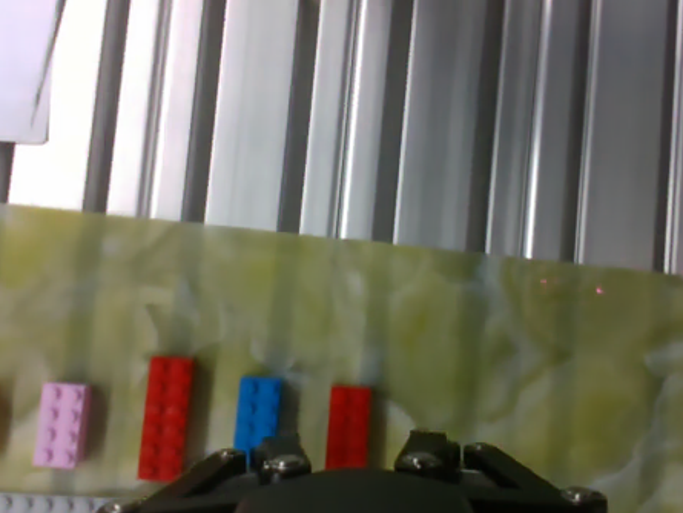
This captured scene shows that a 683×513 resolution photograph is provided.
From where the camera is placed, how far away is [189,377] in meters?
0.27

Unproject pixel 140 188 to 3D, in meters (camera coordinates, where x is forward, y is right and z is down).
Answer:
(0.286, -0.082, -0.028)

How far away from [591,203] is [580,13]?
8.2cm

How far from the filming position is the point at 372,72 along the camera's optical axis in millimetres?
290

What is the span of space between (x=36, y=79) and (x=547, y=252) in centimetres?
22.1

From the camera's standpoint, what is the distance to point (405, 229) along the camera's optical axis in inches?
11.25

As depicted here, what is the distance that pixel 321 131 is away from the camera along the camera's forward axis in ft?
0.95

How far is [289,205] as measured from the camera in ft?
0.94

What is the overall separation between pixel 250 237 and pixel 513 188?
0.364 feet

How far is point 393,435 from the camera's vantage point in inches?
10.98

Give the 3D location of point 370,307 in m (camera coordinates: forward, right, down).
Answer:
(0.282, 0.012, 0.021)

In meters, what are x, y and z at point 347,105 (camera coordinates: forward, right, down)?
(0.289, 0.003, -0.063)

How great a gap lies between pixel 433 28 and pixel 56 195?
0.558ft

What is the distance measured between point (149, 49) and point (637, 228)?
8.50 inches

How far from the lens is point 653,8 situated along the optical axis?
0.29 m

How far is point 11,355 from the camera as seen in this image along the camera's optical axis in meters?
0.28

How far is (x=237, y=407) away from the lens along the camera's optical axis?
0.889ft

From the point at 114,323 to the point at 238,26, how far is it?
0.13m
